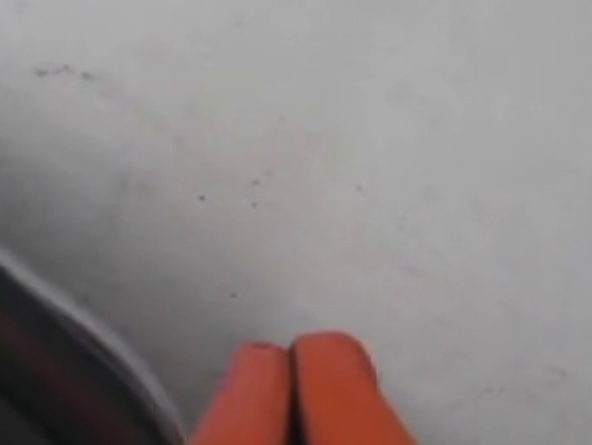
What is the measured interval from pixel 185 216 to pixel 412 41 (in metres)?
0.059

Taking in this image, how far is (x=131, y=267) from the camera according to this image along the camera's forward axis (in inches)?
7.53

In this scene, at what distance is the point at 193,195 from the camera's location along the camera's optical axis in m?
0.193

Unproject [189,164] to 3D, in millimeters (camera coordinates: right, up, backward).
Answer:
(-22, 12, -193)

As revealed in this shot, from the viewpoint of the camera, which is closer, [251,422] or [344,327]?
[251,422]

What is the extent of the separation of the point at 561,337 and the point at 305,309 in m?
0.049

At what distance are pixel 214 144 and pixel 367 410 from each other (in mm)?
105

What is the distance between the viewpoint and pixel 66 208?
7.61 inches

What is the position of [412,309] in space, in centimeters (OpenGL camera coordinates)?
(2.3, -1.7, -18.8)

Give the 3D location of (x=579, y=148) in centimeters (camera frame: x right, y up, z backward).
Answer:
(5.6, 1.5, -19.0)

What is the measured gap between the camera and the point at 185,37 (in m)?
0.197

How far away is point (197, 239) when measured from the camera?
0.191m

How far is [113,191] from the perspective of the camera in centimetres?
19.3

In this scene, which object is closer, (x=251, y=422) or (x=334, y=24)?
(x=251, y=422)

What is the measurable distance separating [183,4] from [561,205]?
8.7 cm

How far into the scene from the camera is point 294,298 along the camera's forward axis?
18.9 centimetres

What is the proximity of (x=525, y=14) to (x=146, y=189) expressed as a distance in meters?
0.085

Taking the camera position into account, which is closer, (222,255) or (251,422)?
(251,422)

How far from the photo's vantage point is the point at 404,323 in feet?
0.615

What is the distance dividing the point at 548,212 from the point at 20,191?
4.16 inches

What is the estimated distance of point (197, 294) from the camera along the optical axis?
7.48 inches
